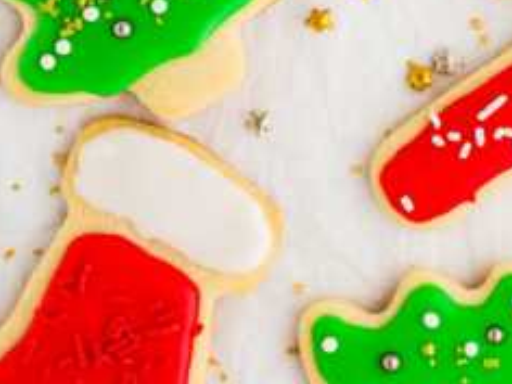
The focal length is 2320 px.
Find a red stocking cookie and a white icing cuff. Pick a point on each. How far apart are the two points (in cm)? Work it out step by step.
Red stocking cookie: at (92, 337), depth ≈ 56.2 cm
White icing cuff: at (174, 198), depth ≈ 56.1 cm
Difference in the image plane ≈ 3.9 cm
Depth difference = 56.2 - 56.1 = 0.1 cm
Straight-line distance = √(difference in the image plane² + depth difference²) = √(3.9² + 0.1²) = 3.9 cm
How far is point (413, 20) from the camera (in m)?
0.564
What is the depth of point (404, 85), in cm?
56.4
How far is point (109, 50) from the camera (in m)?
0.560
